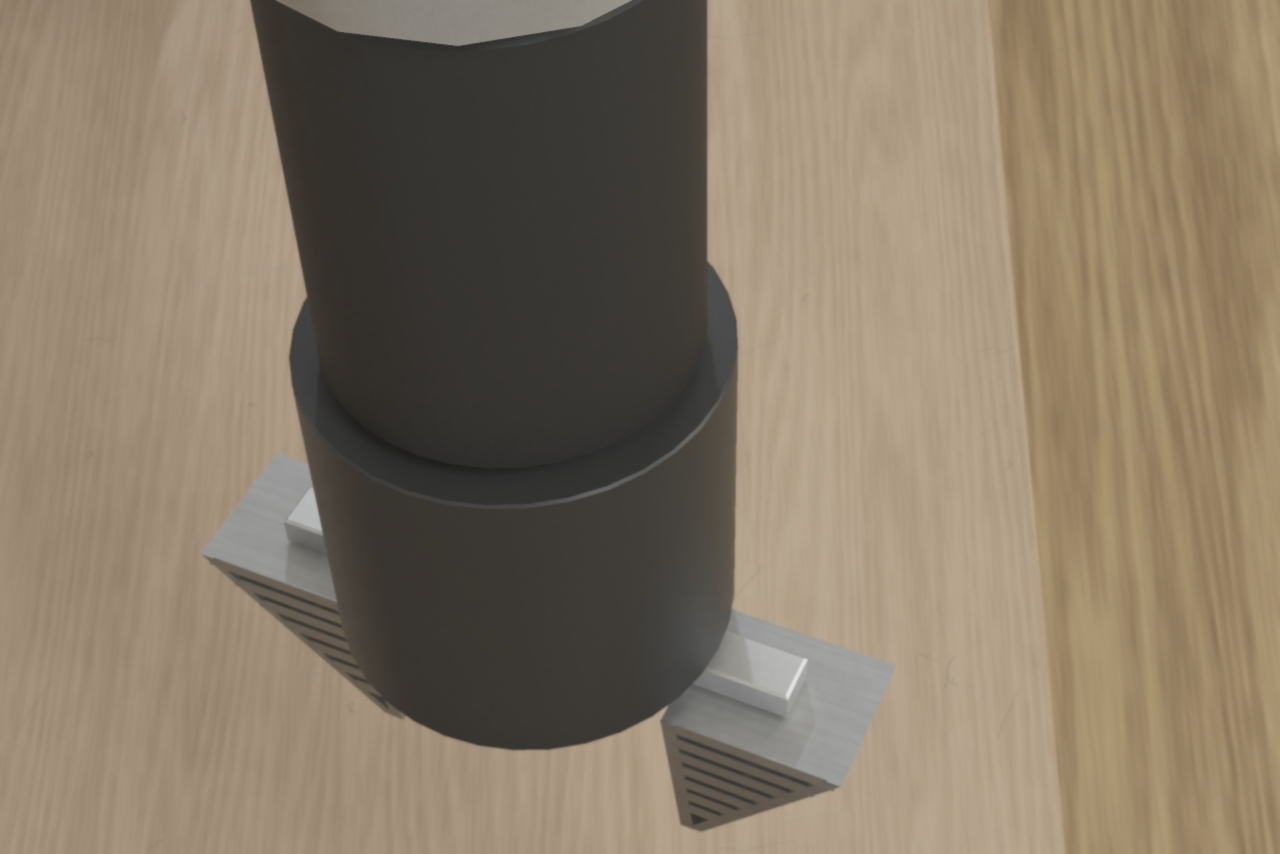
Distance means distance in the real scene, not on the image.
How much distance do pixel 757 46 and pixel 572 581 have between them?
15.54 inches

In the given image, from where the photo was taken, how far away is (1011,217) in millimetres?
1493

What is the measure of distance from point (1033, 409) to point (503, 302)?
1.184 meters

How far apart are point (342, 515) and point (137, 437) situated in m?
0.308

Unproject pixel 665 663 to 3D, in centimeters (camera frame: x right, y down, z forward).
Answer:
(0.4, 3.8, 34.0)

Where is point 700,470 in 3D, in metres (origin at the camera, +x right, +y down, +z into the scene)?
(0.009, 0.006, 0.315)

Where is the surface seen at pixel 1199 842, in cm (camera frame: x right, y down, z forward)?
(34.1, 25.3, 129.5)

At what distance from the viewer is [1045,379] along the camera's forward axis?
1.436m

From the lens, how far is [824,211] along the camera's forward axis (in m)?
0.650

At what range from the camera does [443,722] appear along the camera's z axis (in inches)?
13.50

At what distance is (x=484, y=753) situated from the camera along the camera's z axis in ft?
1.872

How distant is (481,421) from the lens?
0.960 feet

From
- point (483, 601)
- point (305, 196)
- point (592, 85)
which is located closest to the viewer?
point (592, 85)

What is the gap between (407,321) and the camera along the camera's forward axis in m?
0.281

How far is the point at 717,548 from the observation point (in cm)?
33.6

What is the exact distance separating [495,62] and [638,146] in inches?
1.05

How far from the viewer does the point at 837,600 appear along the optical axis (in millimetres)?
593

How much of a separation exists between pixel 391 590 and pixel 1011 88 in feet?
4.224

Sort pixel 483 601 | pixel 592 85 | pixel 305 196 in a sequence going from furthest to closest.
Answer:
pixel 483 601, pixel 305 196, pixel 592 85

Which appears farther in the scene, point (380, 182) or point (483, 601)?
point (483, 601)

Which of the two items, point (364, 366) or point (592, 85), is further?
point (364, 366)

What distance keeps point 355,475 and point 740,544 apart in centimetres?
30.3

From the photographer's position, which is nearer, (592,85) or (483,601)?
(592,85)
